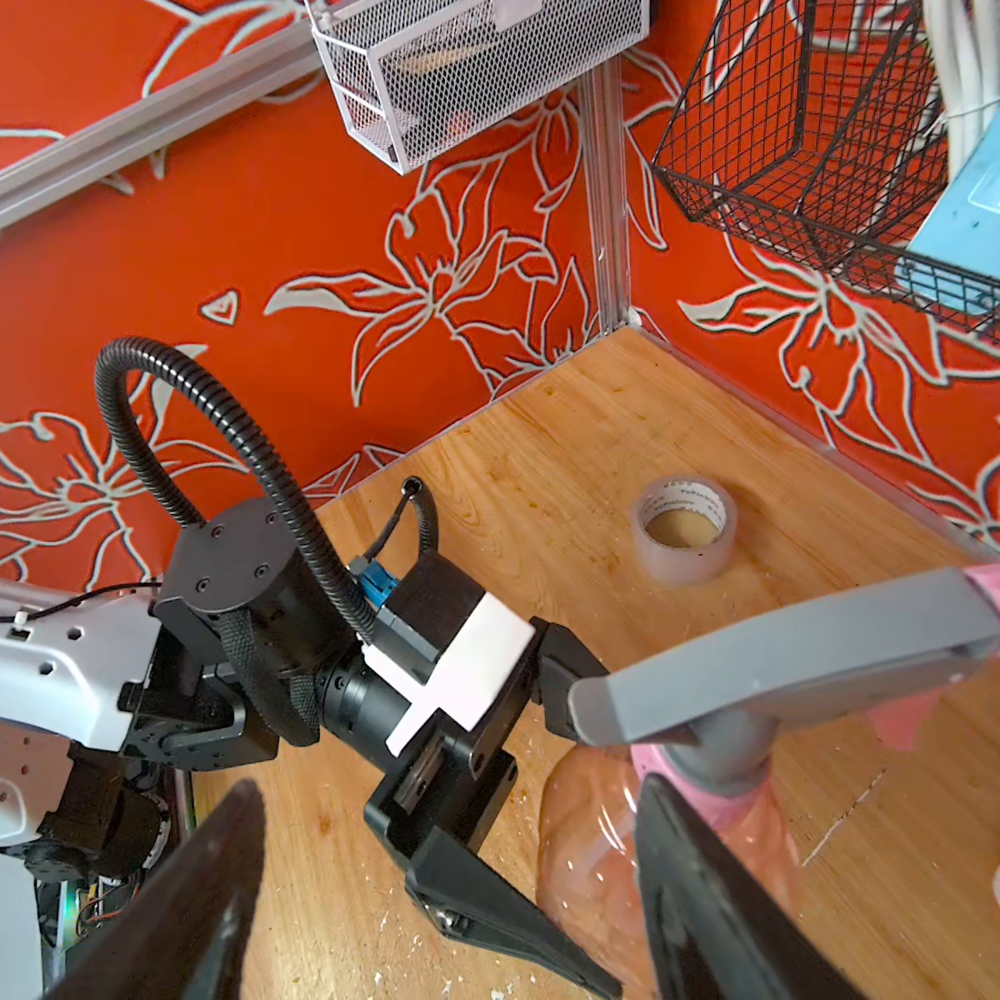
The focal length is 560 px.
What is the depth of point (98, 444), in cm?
63.5
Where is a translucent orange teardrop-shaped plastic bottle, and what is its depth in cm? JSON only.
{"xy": [588, 893], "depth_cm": 17.3}
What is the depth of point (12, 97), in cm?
45.2
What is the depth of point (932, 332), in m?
0.457
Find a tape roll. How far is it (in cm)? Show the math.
Pixel: (677, 567)
Opposite edges: (684, 476), (684, 584)
Apparent size = 584 - 476 = 108 px
True size ≈ 10.3 cm
Depth = focal length · true size / apparent size = 560 · 10.3 / 108 = 53.4 cm
